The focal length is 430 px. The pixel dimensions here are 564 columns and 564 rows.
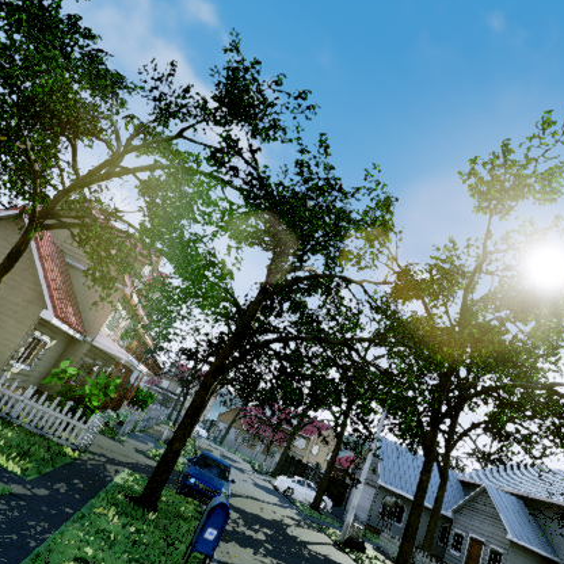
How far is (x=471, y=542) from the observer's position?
28323mm

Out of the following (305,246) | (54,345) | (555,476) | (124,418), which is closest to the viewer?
(305,246)

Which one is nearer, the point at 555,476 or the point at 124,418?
the point at 124,418

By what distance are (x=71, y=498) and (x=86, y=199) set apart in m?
12.3

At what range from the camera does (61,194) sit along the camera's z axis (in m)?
16.5

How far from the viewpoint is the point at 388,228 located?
18.6m

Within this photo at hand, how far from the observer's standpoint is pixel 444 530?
3276 centimetres

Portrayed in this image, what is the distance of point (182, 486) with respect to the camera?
14866 mm

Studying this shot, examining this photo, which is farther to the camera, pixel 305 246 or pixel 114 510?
pixel 305 246

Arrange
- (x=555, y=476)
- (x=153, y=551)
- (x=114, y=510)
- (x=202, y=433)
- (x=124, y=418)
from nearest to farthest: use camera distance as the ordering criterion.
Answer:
(x=153, y=551), (x=114, y=510), (x=124, y=418), (x=555, y=476), (x=202, y=433)

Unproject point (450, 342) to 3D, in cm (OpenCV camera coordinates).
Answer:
(429, 149, 1067)

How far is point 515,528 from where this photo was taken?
25.8 metres

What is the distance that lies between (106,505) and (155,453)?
12673 millimetres

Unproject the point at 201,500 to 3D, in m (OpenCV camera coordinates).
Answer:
(-2.46, 6.92, 14.68)

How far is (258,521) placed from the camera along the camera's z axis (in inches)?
695

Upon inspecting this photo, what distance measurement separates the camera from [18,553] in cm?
654

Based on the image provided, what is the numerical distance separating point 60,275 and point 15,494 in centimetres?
1427

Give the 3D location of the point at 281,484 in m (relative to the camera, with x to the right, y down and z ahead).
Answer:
(0.19, 15.21, 34.18)

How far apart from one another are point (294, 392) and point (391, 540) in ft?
53.4

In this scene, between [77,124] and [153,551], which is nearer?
[153,551]

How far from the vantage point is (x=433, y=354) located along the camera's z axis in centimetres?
1088

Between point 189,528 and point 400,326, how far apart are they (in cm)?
709

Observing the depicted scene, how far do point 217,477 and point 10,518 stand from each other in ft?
29.8
